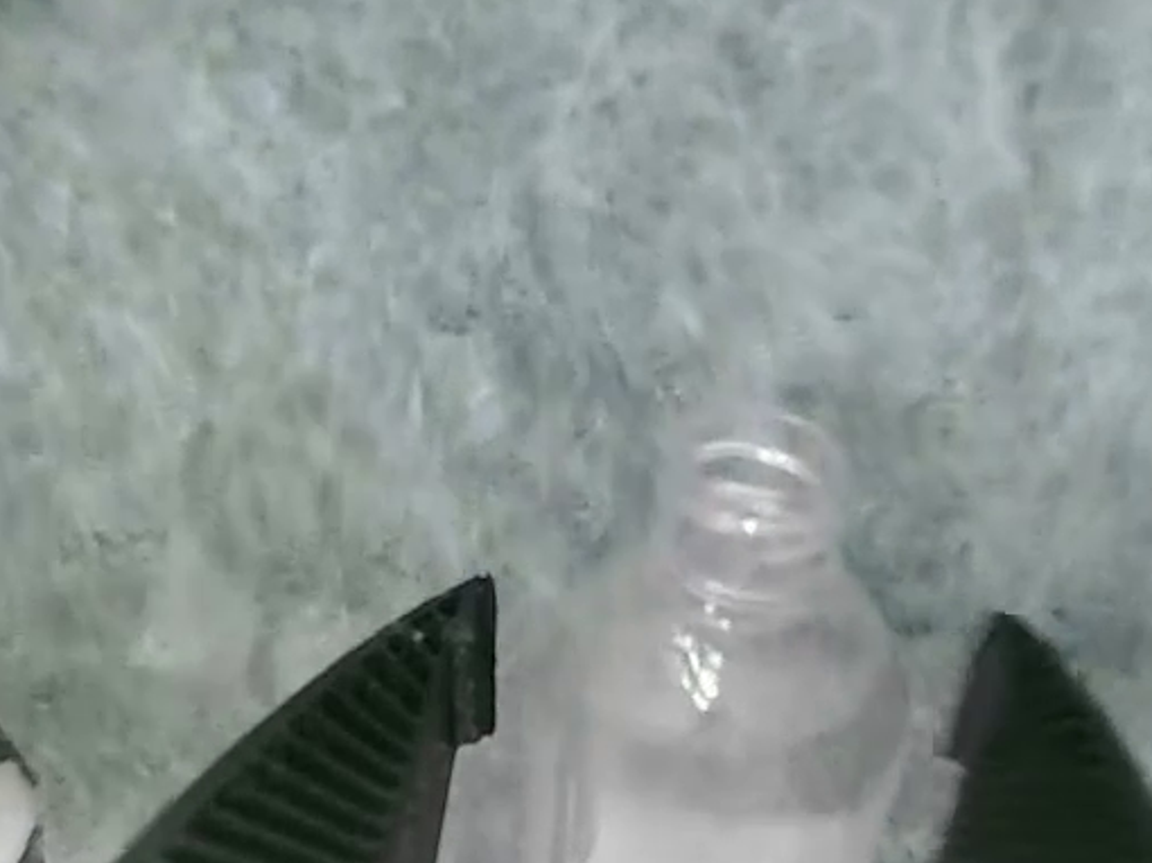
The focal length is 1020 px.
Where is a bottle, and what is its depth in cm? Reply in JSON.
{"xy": [719, 744], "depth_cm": 13.7}
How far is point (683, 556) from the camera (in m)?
0.136
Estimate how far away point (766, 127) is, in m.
0.110
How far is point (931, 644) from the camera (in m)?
0.136
